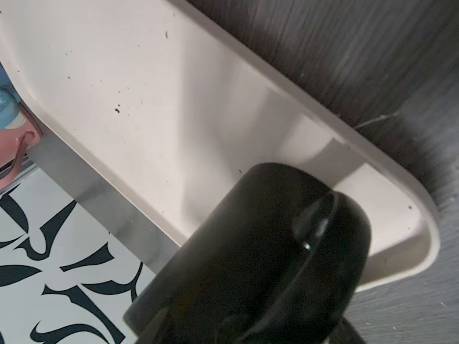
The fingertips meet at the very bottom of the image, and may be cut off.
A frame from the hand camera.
How far left/right must the TCP travel to sit in line with the black mug at (254, 288) in centimeters? Reply in plain English.
Answer:
Looks like 0.1 cm to the left.
how much further forward from the fingertips to the black mug at (254, 288)
In centimeters, please. Reply in plain English.
Answer:
Roughly 2.1 cm ahead of the tips.
